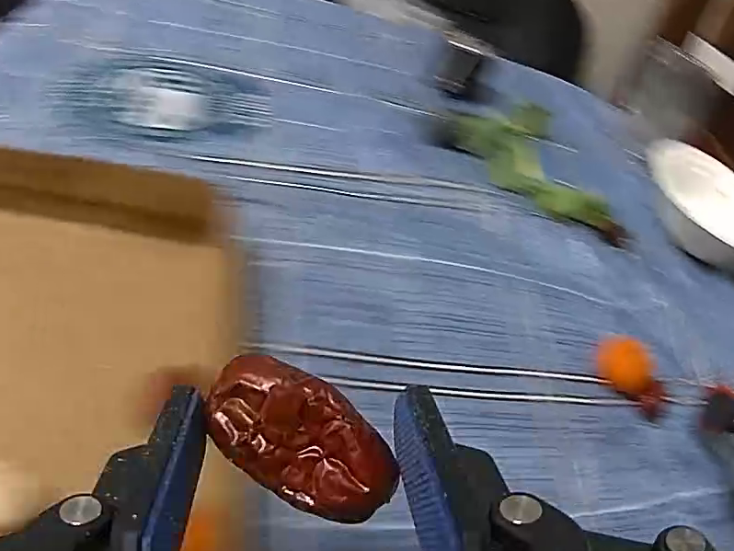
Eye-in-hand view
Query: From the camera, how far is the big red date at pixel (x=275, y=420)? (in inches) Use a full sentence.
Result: The distance between the lens and the big red date at pixel (x=275, y=420) is 4.4 in.
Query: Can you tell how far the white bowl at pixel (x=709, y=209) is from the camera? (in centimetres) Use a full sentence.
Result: Measured from the camera, the white bowl at pixel (x=709, y=209) is 48.9 cm away.
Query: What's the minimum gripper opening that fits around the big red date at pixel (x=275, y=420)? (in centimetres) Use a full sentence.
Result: The span of the big red date at pixel (x=275, y=420) from edge to edge is 2.5 cm.
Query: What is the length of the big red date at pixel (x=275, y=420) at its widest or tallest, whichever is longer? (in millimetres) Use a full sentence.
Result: At its longest, the big red date at pixel (x=275, y=420) measures roughly 44 mm.
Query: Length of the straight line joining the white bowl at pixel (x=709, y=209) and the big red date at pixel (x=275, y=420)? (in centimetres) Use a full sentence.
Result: In the real scene, the white bowl at pixel (x=709, y=209) and the big red date at pixel (x=275, y=420) are separated by 58.6 cm, point to point.
